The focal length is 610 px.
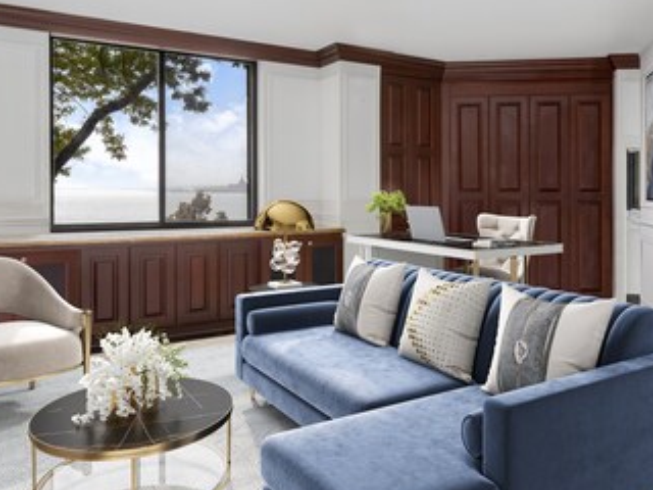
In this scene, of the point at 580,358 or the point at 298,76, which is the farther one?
the point at 298,76

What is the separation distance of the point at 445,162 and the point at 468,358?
4.52 m

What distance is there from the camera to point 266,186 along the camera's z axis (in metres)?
6.30

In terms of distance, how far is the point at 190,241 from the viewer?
5611 mm

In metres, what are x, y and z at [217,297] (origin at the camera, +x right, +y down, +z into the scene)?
(-0.96, 0.45, 5.78)

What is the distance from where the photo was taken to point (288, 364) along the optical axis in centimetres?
326

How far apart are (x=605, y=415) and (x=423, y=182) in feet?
16.5

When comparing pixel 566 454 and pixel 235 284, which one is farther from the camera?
pixel 235 284

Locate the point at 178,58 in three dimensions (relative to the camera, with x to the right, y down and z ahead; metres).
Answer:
(-1.40, -1.81, 5.98)

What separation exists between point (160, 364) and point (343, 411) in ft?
2.64

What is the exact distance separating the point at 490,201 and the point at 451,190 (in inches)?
18.7

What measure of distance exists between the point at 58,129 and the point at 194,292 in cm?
184

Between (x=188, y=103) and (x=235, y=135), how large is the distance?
0.55m

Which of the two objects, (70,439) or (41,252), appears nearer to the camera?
(70,439)

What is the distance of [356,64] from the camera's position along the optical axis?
20.4ft

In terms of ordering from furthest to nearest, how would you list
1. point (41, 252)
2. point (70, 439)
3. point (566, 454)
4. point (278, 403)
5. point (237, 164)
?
point (237, 164) > point (41, 252) > point (278, 403) > point (70, 439) > point (566, 454)

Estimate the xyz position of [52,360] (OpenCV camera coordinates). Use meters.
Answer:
(-1.58, 0.65, 3.87)

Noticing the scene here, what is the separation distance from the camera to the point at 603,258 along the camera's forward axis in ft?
22.1

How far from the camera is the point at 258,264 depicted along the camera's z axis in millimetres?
5901

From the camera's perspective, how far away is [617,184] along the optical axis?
21.7ft

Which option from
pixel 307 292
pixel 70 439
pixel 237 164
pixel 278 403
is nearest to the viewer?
pixel 70 439

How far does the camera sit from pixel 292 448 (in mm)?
2159

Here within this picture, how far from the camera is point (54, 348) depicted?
387 cm
